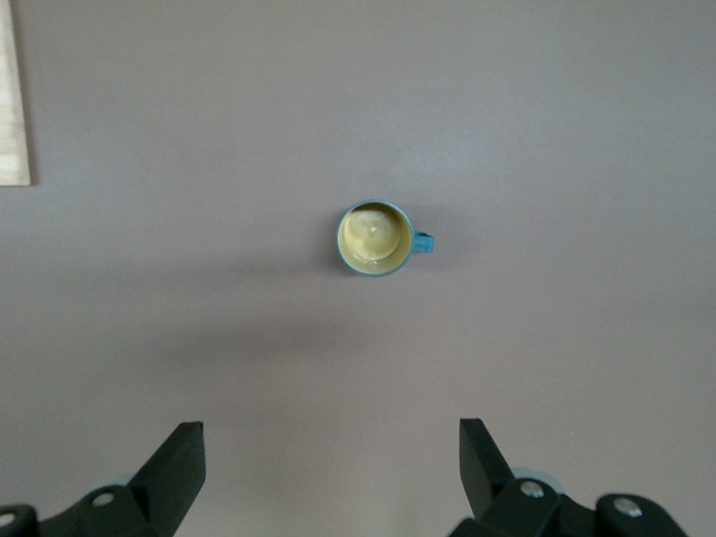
> How much do I need to move up or down, in my own frame, to center the gripper on the cup?
Up 2.3 inches
> Should the TCP slide left or right to align with the cup?
Right
> From the fingertips, how far forward (along the gripper axis) is the cup?
15.3 inches
